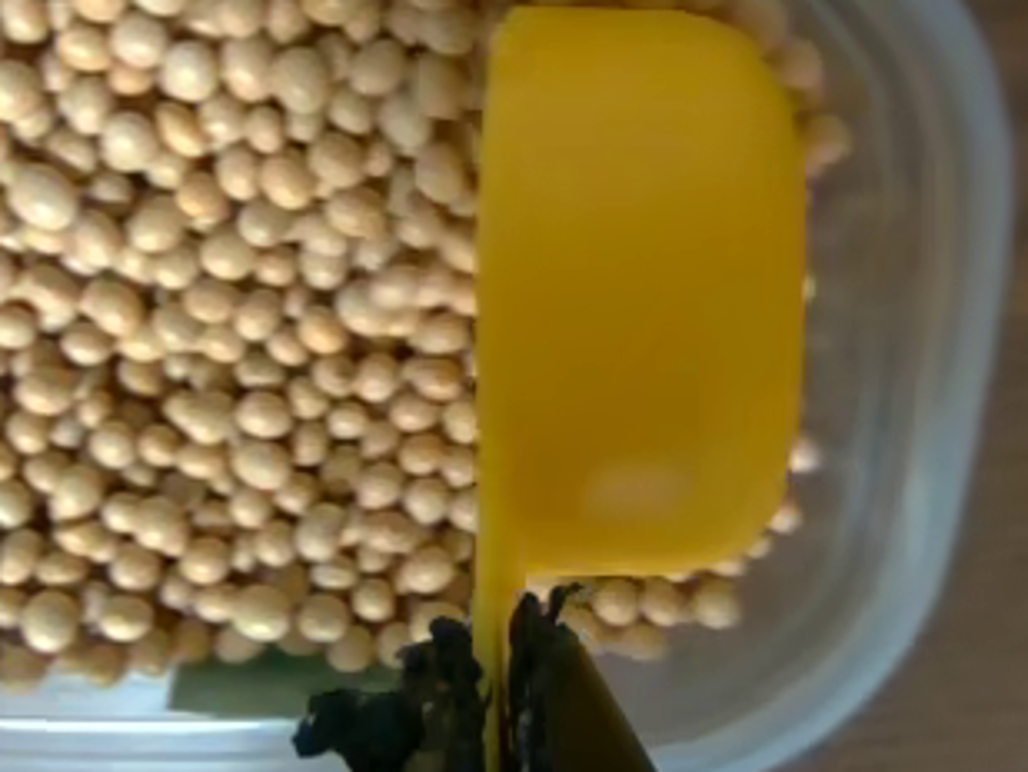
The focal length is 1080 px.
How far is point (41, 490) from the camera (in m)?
0.140
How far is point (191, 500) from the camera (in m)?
0.142
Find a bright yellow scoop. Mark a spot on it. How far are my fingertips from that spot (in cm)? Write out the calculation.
Where the fingertips would meet: at (459, 726), depth ≈ 9.5 cm
Bright yellow scoop: at (640, 141), depth ≈ 10.0 cm
Forward = object depth - fingertip depth = 10.0 - 9.5 = 0.5 cm
Right of the fingertips ≈ 1.7 cm
Down from the fingertips ≈ -5.2 cm
Distance = √(forward² + right² + down²) = √(0.5² + 1.7² + (-5.2)²) = 5.5 cm
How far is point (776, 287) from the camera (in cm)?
10.2
